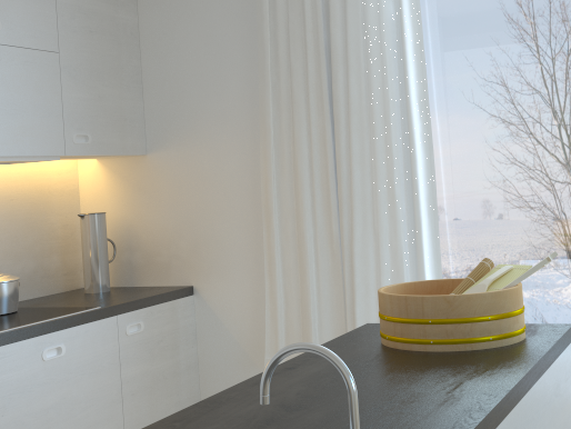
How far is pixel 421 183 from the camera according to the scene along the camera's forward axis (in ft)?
12.7

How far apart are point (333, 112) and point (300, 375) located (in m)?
1.89

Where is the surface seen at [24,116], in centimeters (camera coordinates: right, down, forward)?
(-99, -37, 371)

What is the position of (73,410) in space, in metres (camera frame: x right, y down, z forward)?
(-0.77, 0.71, 3.60)

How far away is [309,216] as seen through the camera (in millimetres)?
4065

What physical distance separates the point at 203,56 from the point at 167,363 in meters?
1.35

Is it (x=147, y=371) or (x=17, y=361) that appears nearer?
(x=17, y=361)

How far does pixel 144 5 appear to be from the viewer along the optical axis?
444 cm

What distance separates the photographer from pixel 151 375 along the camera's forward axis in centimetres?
408

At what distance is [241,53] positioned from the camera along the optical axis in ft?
13.9

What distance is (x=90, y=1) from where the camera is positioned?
413 cm

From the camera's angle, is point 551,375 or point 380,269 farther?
point 380,269

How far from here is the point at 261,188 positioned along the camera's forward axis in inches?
164

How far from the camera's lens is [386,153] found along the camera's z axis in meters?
3.91

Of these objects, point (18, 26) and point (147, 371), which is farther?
point (147, 371)

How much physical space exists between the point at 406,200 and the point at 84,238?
1.45m

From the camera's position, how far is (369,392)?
80.2 inches

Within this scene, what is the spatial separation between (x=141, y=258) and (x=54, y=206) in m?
0.46

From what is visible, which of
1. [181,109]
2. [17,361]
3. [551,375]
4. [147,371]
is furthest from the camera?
[181,109]

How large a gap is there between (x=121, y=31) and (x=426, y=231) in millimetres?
1617

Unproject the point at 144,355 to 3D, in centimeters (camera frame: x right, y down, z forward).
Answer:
(-57, 57, 404)

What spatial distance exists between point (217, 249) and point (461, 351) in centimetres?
207

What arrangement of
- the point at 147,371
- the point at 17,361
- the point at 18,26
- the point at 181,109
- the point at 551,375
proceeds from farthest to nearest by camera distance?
the point at 181,109 → the point at 147,371 → the point at 18,26 → the point at 17,361 → the point at 551,375
